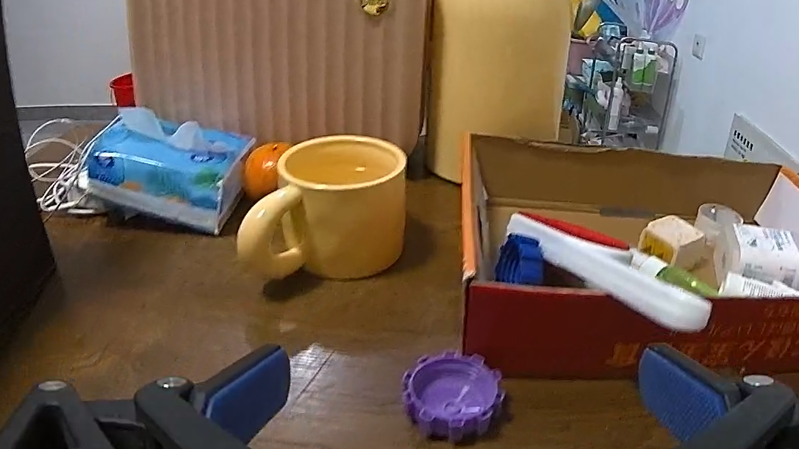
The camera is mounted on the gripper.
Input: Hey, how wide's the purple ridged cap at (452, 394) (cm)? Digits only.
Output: 5.4
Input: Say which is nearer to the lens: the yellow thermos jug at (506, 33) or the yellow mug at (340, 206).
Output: yellow mug
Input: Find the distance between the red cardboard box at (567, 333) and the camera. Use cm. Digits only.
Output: 30.3
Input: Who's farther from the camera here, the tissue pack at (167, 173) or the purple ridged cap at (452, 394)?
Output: tissue pack
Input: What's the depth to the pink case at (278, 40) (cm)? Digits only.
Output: 47.1
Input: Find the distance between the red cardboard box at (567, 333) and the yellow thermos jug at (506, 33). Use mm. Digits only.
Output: 298
